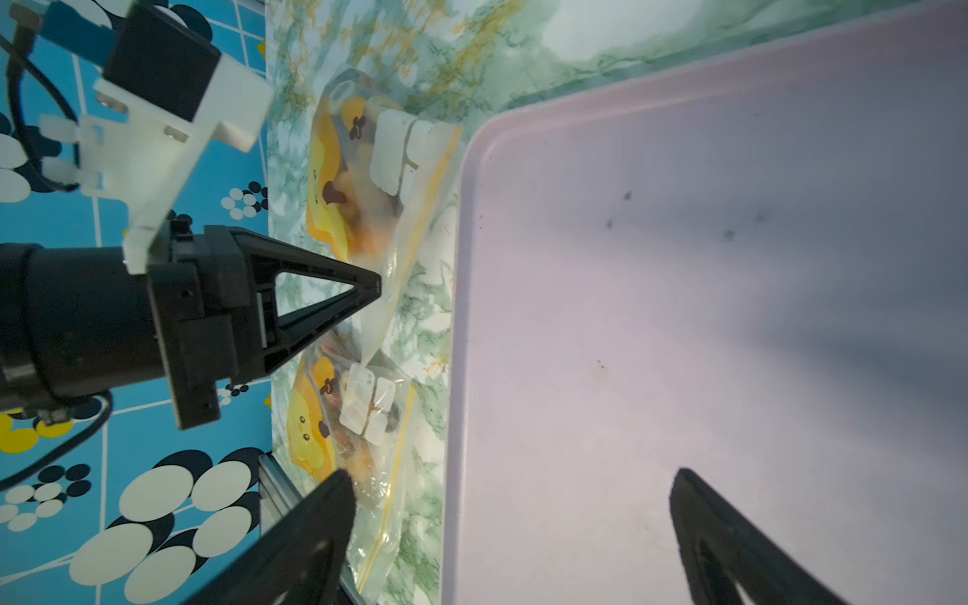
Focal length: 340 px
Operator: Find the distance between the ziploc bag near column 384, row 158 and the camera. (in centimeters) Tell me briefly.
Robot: I'd estimate 25.0 cm.
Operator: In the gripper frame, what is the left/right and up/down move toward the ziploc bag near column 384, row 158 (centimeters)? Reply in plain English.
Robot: 9.0 cm to the left and 6.2 cm up in the tool frame.
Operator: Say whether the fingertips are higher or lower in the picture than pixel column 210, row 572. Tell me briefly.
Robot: The fingertips are higher in the picture.
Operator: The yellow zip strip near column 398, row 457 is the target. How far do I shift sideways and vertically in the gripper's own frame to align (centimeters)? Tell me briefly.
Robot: It's 9.0 cm to the left and 15.5 cm down.
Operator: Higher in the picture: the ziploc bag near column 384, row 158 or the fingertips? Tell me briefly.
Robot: The ziploc bag near column 384, row 158 is higher in the picture.
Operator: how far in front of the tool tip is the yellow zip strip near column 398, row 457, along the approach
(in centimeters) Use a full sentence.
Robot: The yellow zip strip near column 398, row 457 is 13.7 cm ahead.
